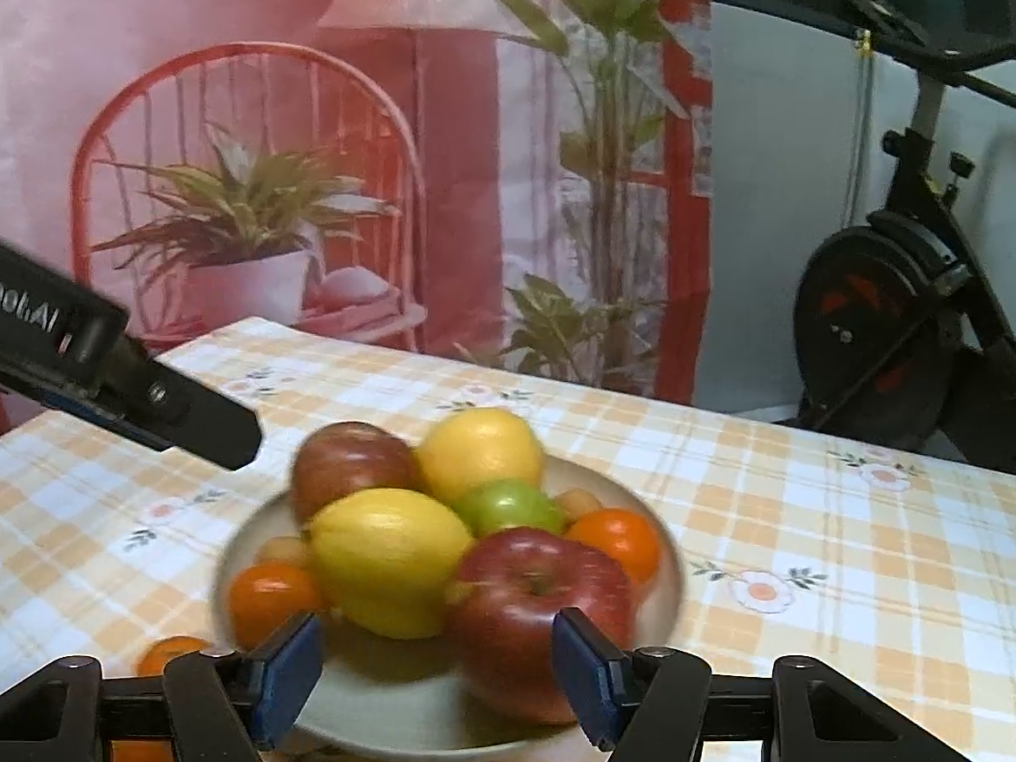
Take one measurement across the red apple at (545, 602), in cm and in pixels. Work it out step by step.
Physical size ~ 5.8 cm
Edges: (508, 717), (567, 539)
Size in the image = sqrt((567 - 508)**2 + (717 - 539)**2) = 188 px
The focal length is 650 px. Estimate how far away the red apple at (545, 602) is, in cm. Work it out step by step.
Distance = focal length * physical size / size in the image = 650 * 5.8 / 188 = 20.1 cm
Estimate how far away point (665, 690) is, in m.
0.08
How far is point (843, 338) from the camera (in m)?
1.15
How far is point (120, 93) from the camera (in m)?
0.54
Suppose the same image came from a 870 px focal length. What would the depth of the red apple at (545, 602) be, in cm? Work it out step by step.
Distance = focal length * physical size / size in the image = 870 * 5.8 / 188 = 26.8 cm
